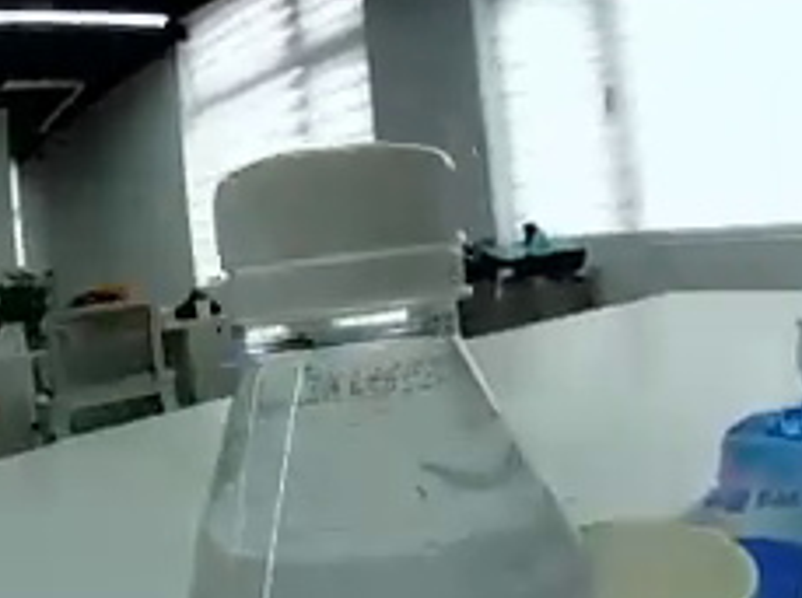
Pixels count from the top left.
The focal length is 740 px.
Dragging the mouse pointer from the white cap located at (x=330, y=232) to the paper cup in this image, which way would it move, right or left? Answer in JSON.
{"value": "right"}
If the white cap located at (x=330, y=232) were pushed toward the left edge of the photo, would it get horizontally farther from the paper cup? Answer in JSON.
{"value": "yes"}
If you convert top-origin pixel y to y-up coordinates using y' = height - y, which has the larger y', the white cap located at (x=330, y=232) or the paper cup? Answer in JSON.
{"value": "the white cap"}
